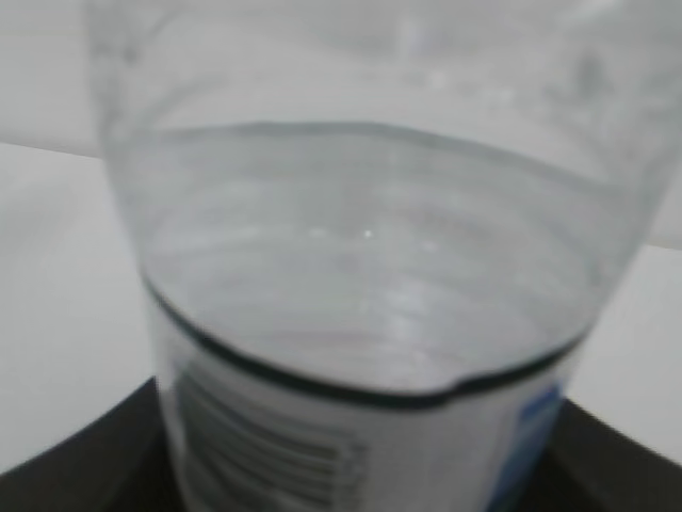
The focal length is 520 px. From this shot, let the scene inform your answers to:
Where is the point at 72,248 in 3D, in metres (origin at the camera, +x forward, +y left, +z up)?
(0.397, 0.204, -0.008)

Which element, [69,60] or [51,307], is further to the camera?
[69,60]

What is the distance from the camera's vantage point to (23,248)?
393mm

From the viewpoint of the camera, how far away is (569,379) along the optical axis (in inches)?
12.12

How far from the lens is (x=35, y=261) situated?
1.245 feet

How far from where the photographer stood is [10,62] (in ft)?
1.604

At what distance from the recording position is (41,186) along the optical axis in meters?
0.469

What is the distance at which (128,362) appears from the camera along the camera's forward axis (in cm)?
30.6

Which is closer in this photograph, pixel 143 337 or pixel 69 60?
pixel 143 337

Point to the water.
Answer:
[362, 309]

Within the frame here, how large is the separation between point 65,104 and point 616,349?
508mm

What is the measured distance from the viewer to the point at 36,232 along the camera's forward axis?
41.1 cm

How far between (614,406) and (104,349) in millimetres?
295

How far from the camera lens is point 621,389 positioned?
0.305 m

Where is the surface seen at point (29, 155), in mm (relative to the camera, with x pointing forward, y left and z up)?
(518, 308, 80)

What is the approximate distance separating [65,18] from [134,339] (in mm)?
305

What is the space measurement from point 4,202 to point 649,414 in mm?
495
